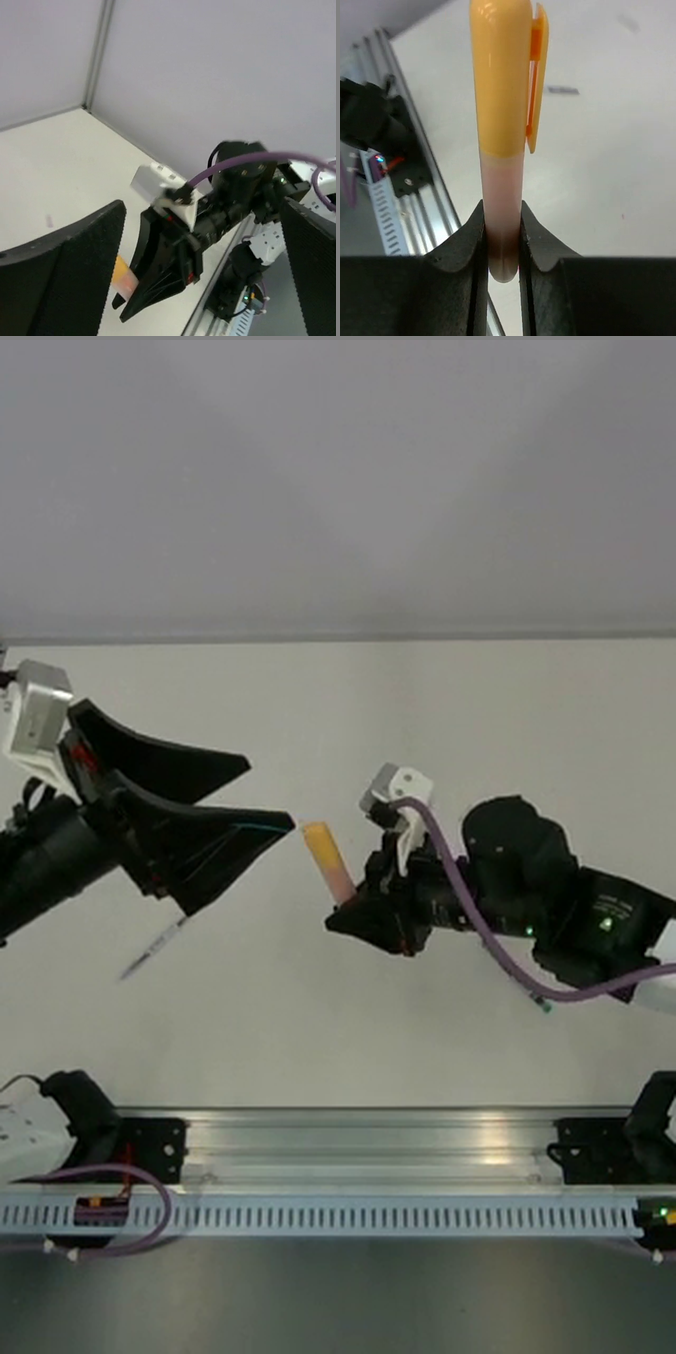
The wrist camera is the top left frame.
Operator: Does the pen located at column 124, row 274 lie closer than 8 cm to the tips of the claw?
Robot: Nope
